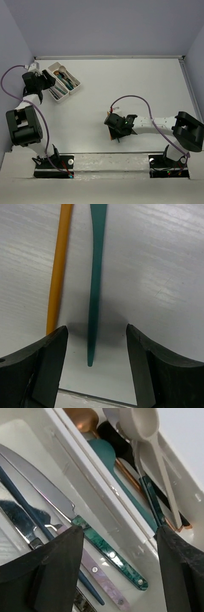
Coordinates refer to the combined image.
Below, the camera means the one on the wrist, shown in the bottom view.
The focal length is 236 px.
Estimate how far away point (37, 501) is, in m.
0.249
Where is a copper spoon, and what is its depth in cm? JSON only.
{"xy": [79, 416], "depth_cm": 27.6}
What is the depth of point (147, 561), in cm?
24.8
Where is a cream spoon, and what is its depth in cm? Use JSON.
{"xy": [139, 411], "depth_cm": 24.2}
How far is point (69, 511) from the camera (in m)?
0.261
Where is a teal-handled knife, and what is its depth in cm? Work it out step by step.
Pixel: (111, 551)
Endpoints: (0, 444), (147, 587)
Span in pixels = √((147 - 0)² + (587 - 444)²) = 205 px
Actual span ≈ 22.4 cm
Depth = focal length × actual span / span in pixels = 236 × 22.4 / 205 = 25.8 cm
